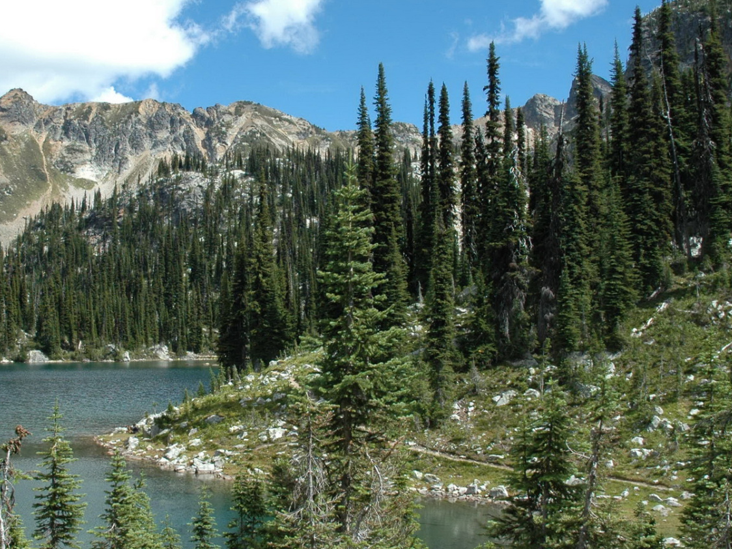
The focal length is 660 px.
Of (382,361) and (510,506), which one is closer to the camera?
(510,506)

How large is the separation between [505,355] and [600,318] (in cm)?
682

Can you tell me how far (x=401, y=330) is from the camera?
17.6m

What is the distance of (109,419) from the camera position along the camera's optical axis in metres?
64.7

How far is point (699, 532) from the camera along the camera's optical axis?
17.4m

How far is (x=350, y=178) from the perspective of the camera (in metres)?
19.2

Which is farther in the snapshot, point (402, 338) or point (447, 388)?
point (447, 388)

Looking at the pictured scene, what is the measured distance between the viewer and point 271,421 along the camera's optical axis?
156 feet

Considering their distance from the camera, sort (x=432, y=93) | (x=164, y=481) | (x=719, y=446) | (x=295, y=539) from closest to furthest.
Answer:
(x=295, y=539) → (x=719, y=446) → (x=164, y=481) → (x=432, y=93)

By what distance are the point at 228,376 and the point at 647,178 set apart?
42196mm

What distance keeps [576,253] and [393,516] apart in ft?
121

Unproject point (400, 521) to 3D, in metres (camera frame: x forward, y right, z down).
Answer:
(15.58, 0.77, 5.76)

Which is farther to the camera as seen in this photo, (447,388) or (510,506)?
(447,388)

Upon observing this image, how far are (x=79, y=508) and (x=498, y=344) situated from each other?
116 feet

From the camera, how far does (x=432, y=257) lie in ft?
196

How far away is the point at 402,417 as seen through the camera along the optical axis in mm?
17368

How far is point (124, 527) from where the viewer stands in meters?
18.8

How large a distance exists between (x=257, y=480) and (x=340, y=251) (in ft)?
35.1

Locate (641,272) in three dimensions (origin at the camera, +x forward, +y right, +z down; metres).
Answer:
(51.14, 19.60, -0.12)

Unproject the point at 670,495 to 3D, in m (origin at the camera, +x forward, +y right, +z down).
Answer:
(34.24, 14.48, 10.69)

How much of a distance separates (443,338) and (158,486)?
21675mm

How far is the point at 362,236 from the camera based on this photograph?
17450mm

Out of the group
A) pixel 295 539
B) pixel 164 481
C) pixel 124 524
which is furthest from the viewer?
pixel 164 481
